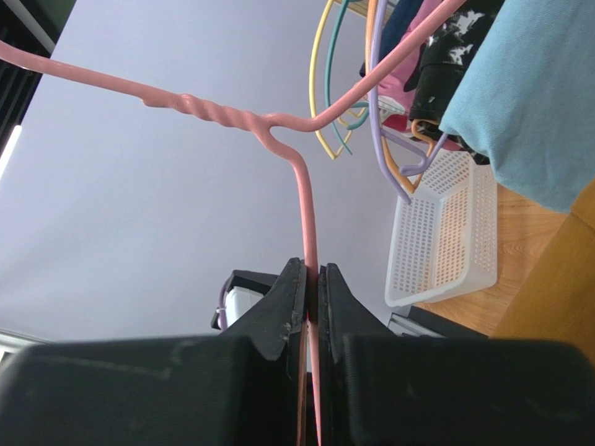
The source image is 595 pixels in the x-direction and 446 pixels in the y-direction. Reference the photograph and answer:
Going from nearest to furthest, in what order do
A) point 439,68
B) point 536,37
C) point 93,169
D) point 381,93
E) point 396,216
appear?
point 536,37 → point 439,68 → point 381,93 → point 93,169 → point 396,216

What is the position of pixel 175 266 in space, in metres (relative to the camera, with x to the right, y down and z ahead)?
(-0.254, 0.090, 0.849)

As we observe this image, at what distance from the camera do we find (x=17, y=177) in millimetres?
775

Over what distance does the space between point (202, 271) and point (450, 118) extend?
643 millimetres

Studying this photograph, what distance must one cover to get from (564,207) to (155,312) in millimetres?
746

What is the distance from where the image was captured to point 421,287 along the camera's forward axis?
0.903 metres

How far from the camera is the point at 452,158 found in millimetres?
893

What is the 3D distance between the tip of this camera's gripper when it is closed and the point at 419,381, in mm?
118

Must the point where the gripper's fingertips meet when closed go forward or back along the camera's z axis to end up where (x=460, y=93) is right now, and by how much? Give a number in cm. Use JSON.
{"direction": "forward", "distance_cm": 19.9}

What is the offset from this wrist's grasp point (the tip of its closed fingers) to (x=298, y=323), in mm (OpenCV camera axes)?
(-6, 5, -64)

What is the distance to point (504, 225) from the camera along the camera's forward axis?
759 mm

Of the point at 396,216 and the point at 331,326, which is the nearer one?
the point at 331,326

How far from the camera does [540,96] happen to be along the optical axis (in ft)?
1.058

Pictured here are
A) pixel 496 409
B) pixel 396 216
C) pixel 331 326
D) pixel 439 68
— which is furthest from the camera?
pixel 396 216

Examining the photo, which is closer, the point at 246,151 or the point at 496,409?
the point at 496,409

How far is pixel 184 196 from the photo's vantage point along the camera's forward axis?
862mm

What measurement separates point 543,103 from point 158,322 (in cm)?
76.8

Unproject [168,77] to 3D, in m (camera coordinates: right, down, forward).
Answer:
(-0.278, -0.315, 0.875)

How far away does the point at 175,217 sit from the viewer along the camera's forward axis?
0.855 metres

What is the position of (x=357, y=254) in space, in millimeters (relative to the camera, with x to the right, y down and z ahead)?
(153, 79, 1009)

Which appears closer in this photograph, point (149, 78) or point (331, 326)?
point (331, 326)

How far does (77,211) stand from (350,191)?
1.980 ft

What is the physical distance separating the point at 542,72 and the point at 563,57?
0.061 feet

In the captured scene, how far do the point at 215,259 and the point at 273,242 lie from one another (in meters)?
0.133

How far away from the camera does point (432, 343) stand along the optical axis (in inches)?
1.31

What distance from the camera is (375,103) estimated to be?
13.94 inches

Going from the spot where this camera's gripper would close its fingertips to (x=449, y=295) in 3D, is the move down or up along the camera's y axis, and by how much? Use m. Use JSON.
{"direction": "down", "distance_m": 0.129}
